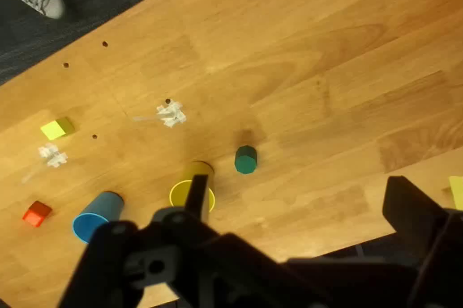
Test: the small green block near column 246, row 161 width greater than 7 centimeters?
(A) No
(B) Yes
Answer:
A
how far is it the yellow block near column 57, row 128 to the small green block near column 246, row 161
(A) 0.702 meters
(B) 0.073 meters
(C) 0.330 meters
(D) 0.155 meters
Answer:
C
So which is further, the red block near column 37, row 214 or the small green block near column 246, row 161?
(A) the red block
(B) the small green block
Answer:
A
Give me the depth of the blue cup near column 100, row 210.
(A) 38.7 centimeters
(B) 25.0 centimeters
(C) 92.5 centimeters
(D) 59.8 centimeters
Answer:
D
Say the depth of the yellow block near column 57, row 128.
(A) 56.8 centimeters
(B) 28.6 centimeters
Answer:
A
